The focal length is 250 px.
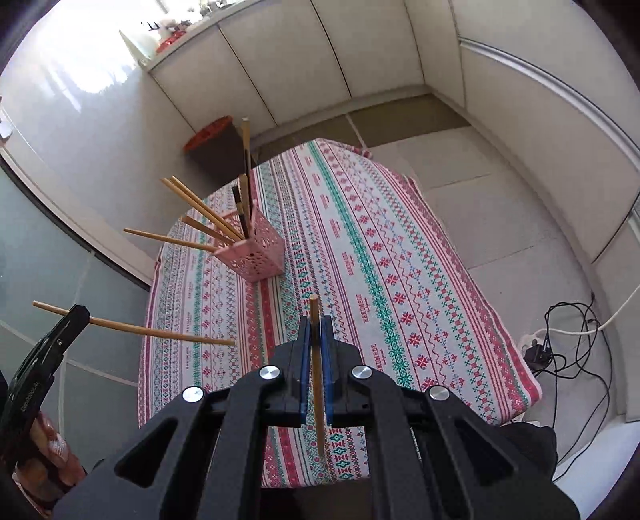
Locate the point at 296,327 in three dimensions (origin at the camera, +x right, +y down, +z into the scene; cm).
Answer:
(-2.7, 8.6, 32.9)

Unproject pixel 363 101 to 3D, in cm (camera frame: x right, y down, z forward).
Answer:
(23.7, -82.0, 103.2)

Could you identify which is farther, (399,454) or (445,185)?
(445,185)

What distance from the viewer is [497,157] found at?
2.100ft

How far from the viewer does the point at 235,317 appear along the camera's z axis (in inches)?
14.79

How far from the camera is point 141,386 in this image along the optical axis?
37.4 cm

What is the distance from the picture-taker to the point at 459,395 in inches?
8.21

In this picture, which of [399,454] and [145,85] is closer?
[399,454]

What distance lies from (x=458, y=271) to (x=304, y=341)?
0.873 feet

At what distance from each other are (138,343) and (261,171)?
0.51 m

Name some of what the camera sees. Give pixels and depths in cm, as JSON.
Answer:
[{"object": "table", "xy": [440, 304], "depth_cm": 27.0}, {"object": "pink basket", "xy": [256, 256], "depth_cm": 34.1}]

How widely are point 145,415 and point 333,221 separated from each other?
1.732ft

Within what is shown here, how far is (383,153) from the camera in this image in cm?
84.2

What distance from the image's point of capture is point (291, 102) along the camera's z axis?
1002 mm

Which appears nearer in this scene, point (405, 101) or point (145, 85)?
point (145, 85)

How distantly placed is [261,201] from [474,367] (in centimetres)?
47.6

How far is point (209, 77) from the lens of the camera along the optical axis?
0.81 meters

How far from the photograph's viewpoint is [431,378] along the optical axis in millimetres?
232
